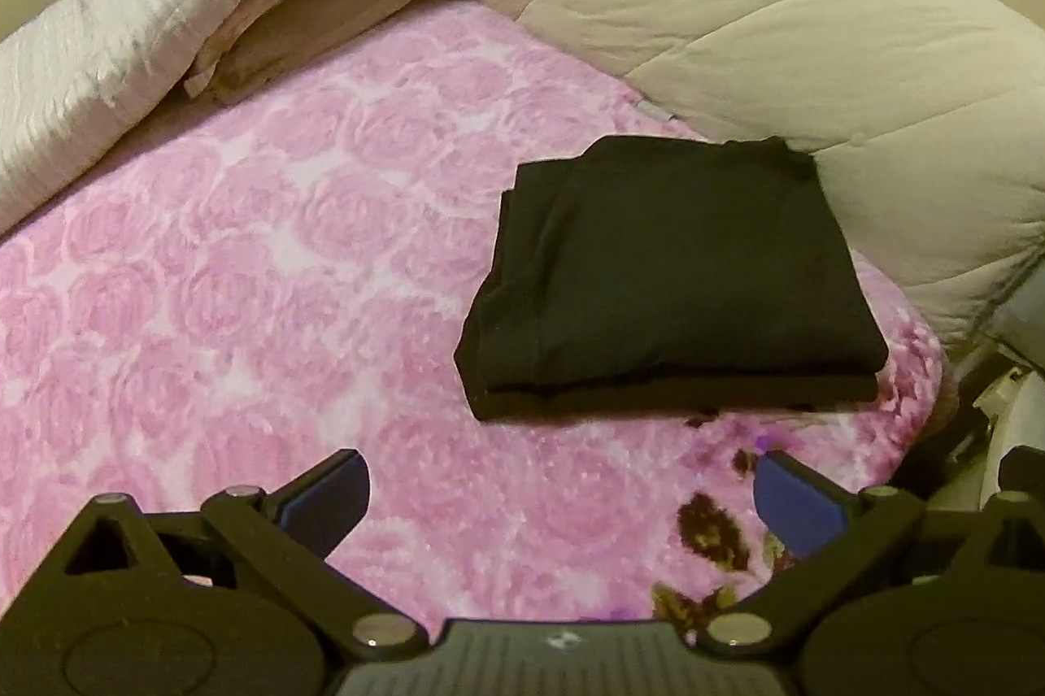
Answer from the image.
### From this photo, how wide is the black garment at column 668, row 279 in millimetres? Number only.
347

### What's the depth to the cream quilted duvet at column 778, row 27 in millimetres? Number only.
560

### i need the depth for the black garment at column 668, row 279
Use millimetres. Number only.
505

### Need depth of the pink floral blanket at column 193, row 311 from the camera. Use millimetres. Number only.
552

